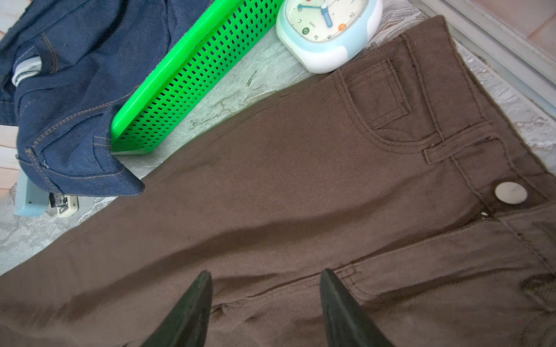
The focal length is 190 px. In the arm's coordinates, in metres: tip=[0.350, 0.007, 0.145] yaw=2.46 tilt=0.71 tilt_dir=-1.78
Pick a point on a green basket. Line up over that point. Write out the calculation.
Green basket: at (234, 23)
Going straight down, the gripper lands at: (302, 239)
Error right in the picture ~ -0.055 m
Error up in the picture ~ 0.208 m
Picture right, in the arm's axes = (cos(yaw), sin(yaw)) = (cos(2.46), sin(2.46)) = (-0.777, 0.630)
Picture up, in the arm's axes = (-sin(yaw), cos(yaw)) = (-0.630, -0.777)
Move = error right * picture right + error up * picture up = -0.055 * (-0.777, 0.630) + 0.208 * (-0.630, -0.777) = (-0.088, -0.196) m
Target = tip + move = (0.350, 0.007) + (-0.088, -0.196) = (0.262, -0.189) m
Distance to move = sqrt((-0.088)**2 + (-0.196)**2) = 0.215 m
Lined up before moving (within 0.02 m)? 0.215 >= 0.02, so no
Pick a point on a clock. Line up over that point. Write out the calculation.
Clock: at (325, 30)
Going straight down, the gripper lands at: (302, 239)
Error right in the picture ~ 0.033 m
Error up in the picture ~ 0.202 m
Picture right, in the arm's axes = (cos(yaw), sin(yaw)) = (cos(2.46), sin(2.46)) = (-0.777, 0.630)
Picture up, in the arm's axes = (-sin(yaw), cos(yaw)) = (-0.630, -0.777)
Move = error right * picture right + error up * picture up = 0.033 * (-0.777, 0.630) + 0.202 * (-0.630, -0.777) = (-0.153, -0.136) m
Target = tip + move = (0.350, 0.007) + (-0.153, -0.136) = (0.197, -0.129) m
Distance to move = sqrt((-0.153)**2 + (-0.136)**2) = 0.205 m
Lined up before moving (within 0.02 m)? 0.205 >= 0.02, so no
